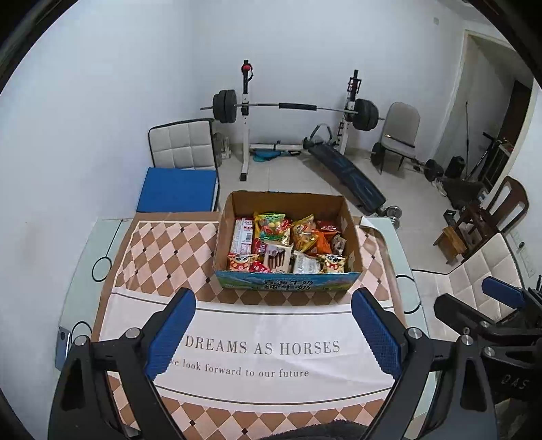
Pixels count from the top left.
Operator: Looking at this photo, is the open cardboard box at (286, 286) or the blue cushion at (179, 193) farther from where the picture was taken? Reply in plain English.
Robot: The blue cushion is farther.
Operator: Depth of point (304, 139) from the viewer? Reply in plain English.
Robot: I'd estimate 2160 mm.
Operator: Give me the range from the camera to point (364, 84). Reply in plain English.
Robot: Roughly 1662 mm from the viewpoint.
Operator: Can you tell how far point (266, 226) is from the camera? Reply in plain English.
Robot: About 549 mm.
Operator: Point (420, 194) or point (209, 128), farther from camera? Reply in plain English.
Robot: Point (420, 194) sits farther back.
